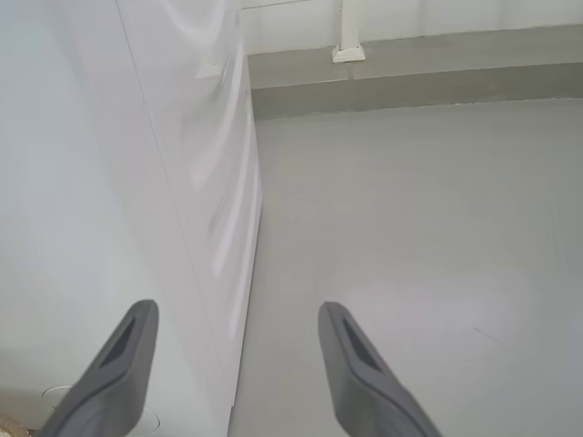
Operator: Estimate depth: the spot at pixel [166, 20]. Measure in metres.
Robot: 0.257
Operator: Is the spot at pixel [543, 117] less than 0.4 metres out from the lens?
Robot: Nope
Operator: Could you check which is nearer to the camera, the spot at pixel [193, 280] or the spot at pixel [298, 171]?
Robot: spot at pixel [193, 280]
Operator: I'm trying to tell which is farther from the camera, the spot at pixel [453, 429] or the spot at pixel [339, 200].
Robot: spot at pixel [339, 200]
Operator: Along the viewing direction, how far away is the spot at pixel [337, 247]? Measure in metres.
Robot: 0.646
